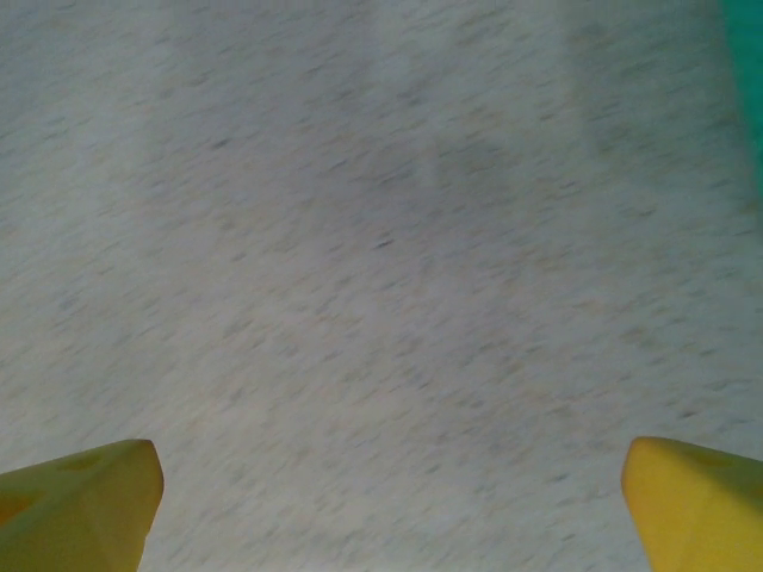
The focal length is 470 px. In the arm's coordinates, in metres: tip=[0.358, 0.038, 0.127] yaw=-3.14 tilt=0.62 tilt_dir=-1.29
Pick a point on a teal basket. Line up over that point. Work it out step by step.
Teal basket: at (745, 68)
Where the gripper would land: (440, 404)
Gap right in the image ≈ 0.123 m
Gap up in the image ≈ 0.130 m
Image right, in the arm's axes = (cos(yaw), sin(yaw)) = (cos(-3.14), sin(-3.14)) = (-1.000, -0.002)
Image up, in the arm's axes = (-sin(yaw), cos(yaw)) = (0.002, -1.000)
Move = gap right * image right + gap up * image up = 0.123 * (-1.000, -0.002) + 0.130 * (0.002, -1.000) = (-0.123, -0.130) m
New position = tip + move = (0.358, 0.038) + (-0.123, -0.130) = (0.235, -0.092) m
Distance to move = sqrt((-0.123)^2 + (-0.130)^2) = 0.179 m
Already lined up (within 0.02 m)? 0.179 >= 0.02, so no
